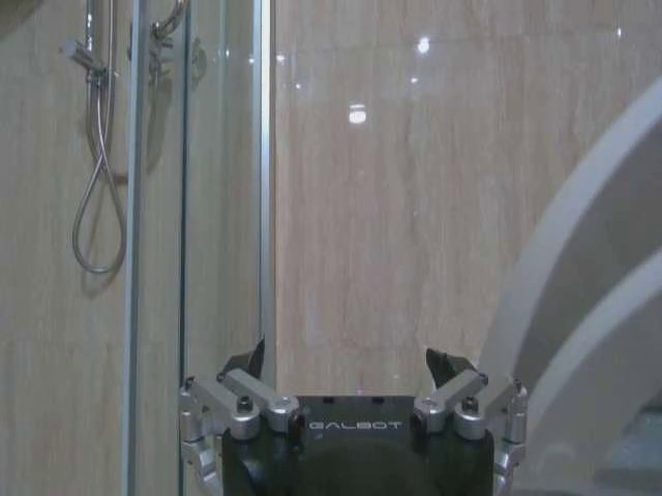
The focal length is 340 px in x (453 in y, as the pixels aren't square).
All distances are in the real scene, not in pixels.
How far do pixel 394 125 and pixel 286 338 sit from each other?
491 mm

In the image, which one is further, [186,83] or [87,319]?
[87,319]

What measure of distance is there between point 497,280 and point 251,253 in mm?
579

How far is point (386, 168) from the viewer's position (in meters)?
0.850

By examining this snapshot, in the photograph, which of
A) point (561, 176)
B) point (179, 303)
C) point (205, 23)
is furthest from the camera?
point (561, 176)

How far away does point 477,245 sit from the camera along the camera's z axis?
797mm

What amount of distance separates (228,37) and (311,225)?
367mm

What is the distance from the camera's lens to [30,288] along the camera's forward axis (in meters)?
0.889

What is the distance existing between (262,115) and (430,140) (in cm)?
43.3

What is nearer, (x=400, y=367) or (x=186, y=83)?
(x=186, y=83)

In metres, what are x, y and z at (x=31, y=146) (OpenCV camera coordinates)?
(-0.829, -0.222, 0.928)

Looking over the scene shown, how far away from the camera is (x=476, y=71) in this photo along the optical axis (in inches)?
33.31

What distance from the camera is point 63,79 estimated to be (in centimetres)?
93.9

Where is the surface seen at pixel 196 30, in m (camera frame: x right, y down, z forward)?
(-0.207, -0.257, 0.514)

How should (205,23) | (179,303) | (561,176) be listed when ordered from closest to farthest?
(179,303)
(205,23)
(561,176)

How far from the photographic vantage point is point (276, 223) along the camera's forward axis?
862 mm

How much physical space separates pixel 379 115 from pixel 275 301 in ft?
1.467

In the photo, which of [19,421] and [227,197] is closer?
[227,197]

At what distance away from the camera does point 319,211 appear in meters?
0.856

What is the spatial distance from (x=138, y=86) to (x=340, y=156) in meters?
0.514

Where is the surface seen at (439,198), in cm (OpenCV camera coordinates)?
(26.9, -10.0, 82.4)

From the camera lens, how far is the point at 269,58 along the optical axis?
2.868ft

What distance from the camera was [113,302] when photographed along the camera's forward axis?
2.821ft
